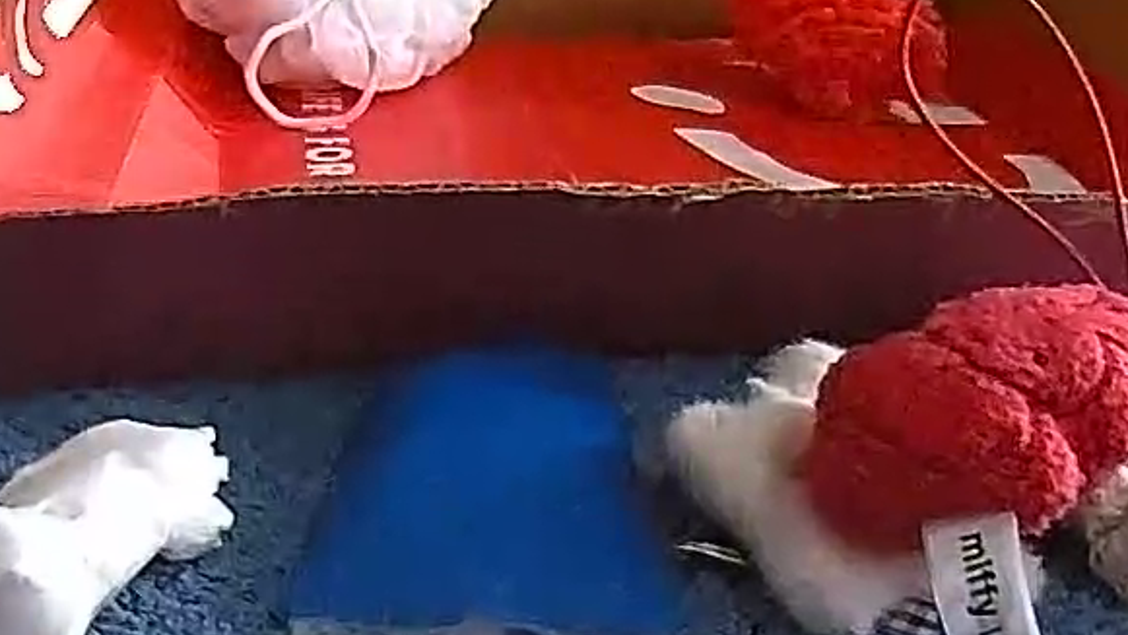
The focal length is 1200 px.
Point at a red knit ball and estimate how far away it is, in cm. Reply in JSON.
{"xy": [818, 16], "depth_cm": 36.9}
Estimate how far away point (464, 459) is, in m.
0.183
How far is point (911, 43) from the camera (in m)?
0.365
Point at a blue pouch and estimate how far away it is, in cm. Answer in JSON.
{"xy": [488, 501], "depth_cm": 17.7}
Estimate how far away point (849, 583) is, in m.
0.169
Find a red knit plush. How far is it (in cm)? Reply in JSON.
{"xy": [1002, 404], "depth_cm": 16.1}
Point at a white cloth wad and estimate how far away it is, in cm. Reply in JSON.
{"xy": [61, 550], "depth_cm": 14.9}
